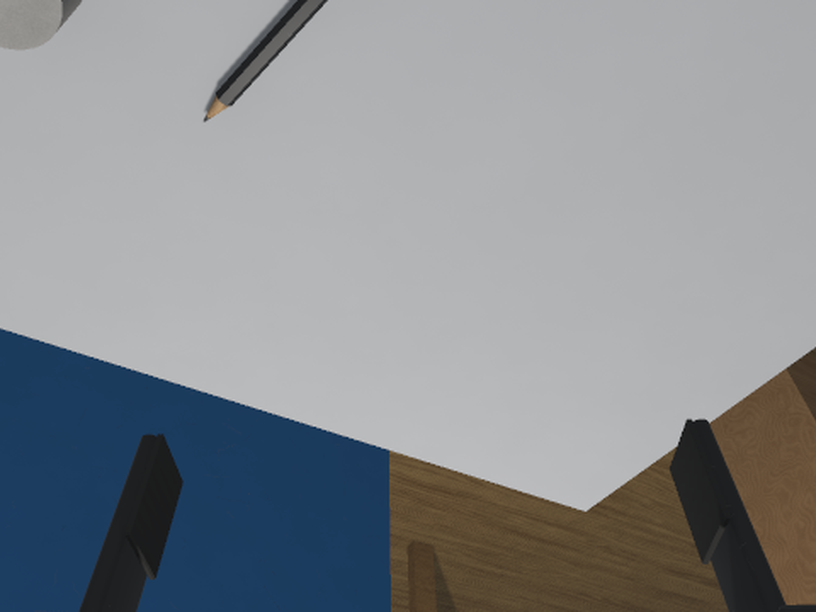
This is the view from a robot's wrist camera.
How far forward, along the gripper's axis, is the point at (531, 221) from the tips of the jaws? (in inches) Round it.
9 inches

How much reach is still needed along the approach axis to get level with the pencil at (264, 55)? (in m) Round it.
0.21 metres

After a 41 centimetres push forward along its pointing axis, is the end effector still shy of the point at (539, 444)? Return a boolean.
False

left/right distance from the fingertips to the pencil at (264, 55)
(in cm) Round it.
6 centimetres to the left

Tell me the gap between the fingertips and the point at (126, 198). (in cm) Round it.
28 centimetres

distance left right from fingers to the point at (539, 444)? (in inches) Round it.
4 inches to the right

